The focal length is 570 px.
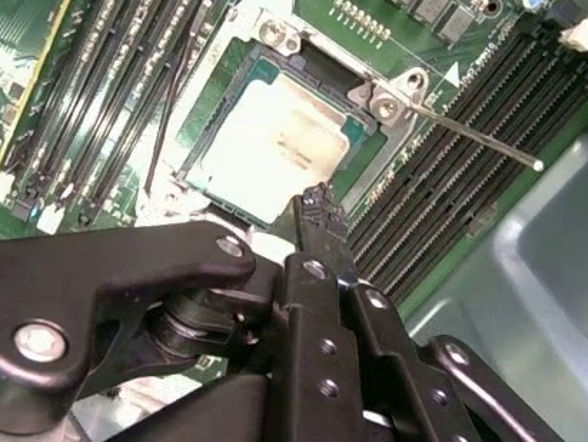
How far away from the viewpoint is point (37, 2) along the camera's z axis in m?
0.184

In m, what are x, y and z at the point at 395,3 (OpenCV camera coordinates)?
(0.033, -0.071, 0.190)

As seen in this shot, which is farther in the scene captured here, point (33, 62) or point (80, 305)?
point (33, 62)

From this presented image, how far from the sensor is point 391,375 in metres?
0.101

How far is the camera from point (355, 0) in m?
0.190

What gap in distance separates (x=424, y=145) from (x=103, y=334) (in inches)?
5.87

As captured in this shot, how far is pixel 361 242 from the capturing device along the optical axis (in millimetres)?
226

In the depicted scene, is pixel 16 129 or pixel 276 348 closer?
pixel 276 348

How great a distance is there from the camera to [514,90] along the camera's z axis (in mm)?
201

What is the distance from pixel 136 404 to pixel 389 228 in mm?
146

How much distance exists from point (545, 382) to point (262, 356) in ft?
0.350

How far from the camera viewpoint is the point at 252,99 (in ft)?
0.638

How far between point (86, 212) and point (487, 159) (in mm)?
150

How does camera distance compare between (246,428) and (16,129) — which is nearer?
(246,428)

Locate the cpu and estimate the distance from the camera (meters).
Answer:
(269, 139), 0.201 meters

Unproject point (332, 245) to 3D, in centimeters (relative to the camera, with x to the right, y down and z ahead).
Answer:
(1.0, 0.6, 14.8)

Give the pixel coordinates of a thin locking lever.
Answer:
(474, 136)

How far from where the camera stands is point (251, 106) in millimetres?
196

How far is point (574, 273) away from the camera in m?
0.188
